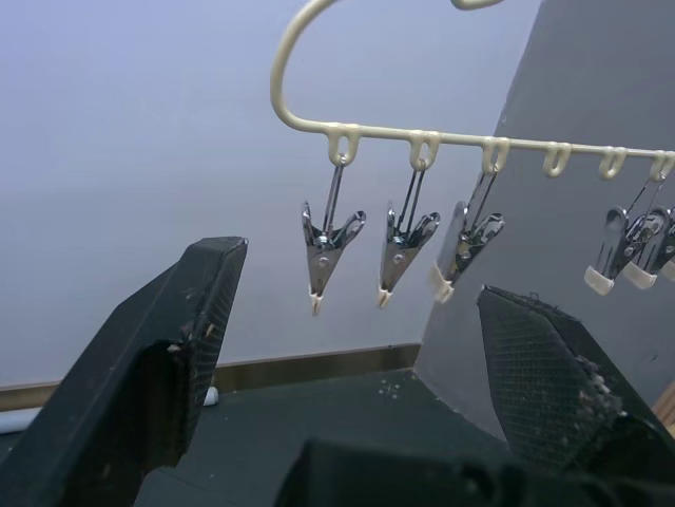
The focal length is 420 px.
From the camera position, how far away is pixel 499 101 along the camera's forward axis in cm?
79.9

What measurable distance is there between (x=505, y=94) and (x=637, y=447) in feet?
2.82

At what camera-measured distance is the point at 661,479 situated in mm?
60

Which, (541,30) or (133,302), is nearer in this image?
(133,302)

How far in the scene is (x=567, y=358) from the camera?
72 millimetres

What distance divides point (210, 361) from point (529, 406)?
0.06 metres

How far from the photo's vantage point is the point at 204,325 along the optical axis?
68 mm

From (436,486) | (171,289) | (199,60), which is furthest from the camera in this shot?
(199,60)

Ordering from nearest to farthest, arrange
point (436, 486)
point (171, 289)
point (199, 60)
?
point (436, 486)
point (171, 289)
point (199, 60)

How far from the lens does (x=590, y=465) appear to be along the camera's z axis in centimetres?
6.6

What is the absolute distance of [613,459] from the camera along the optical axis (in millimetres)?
65

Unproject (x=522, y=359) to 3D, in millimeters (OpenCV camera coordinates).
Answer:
(39, 21, 85)

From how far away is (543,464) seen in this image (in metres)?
0.07

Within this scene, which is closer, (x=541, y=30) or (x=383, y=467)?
(x=383, y=467)

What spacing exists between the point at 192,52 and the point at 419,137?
19.75 inches

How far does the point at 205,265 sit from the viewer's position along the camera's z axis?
0.08 meters

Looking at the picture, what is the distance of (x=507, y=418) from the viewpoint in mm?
88

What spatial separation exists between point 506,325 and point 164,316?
0.239 ft

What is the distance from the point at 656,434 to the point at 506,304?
4.0 centimetres

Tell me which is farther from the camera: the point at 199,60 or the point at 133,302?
the point at 199,60

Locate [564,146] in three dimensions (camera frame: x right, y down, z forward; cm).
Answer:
(13.1, -6.2, 23.3)

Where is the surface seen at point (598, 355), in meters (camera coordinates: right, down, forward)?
(0.046, 0.017, 0.072)
